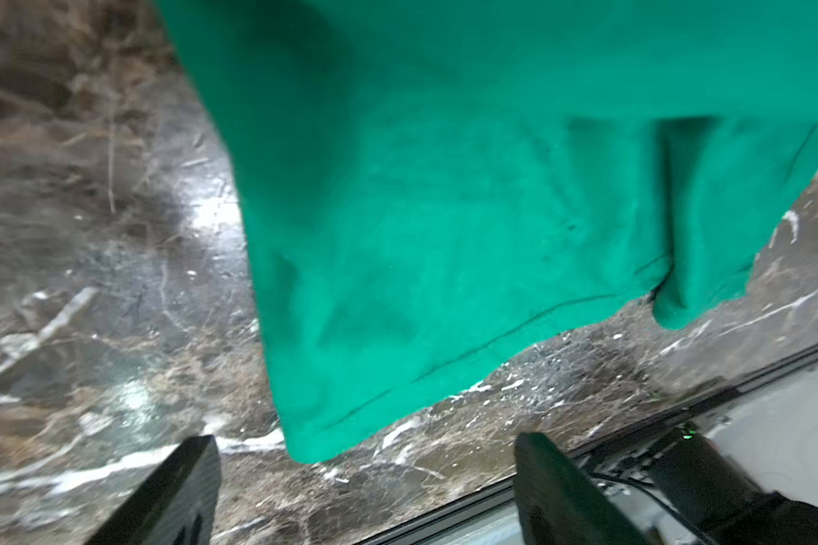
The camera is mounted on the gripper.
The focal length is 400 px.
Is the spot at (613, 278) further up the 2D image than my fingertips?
Yes.
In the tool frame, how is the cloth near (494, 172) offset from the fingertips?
It's 40 mm to the right, 48 mm up and 52 mm forward.
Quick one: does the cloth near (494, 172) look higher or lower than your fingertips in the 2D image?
The cloth near (494, 172) is higher in the 2D image.
